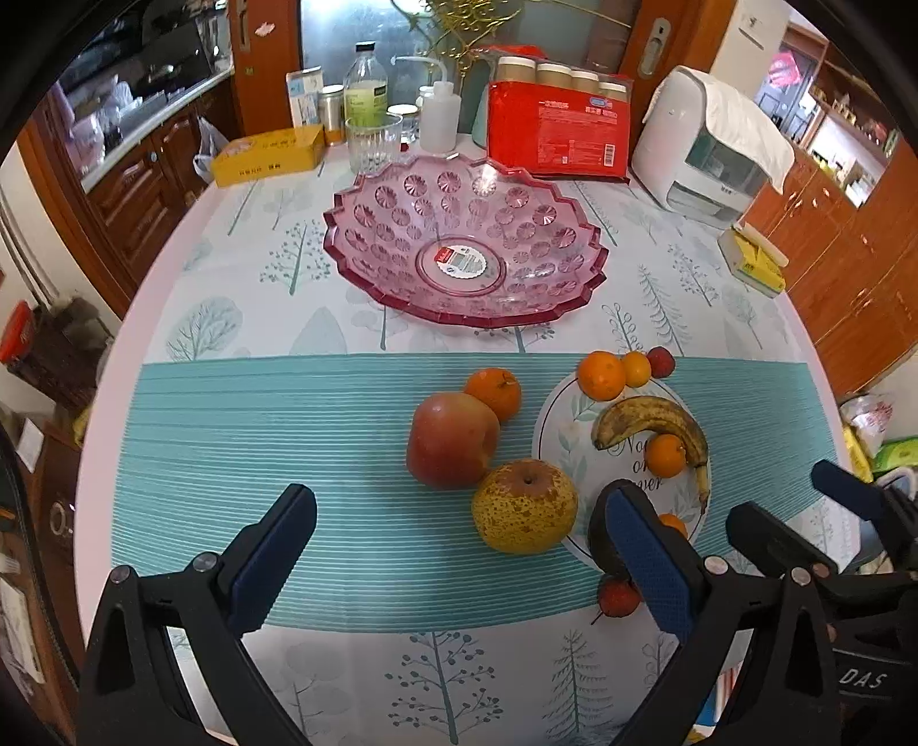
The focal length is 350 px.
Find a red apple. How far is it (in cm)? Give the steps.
Location: (452, 439)
Edge pixels: (440, 489), (464, 392)
Apparent span = sqrt((464 - 440)^2 + (489 - 392)^2) = 100 px
True span ≈ 6.7 cm
Distance = focal length * true span / apparent span = 350 * 6.7 / 100 = 23.4 cm
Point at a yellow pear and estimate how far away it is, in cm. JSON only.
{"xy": [524, 506], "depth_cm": 20.6}
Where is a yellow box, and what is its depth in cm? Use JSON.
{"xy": [270, 155], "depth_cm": 40.4}
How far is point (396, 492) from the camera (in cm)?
25.6
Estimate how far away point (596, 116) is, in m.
0.410
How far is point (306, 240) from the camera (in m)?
0.368
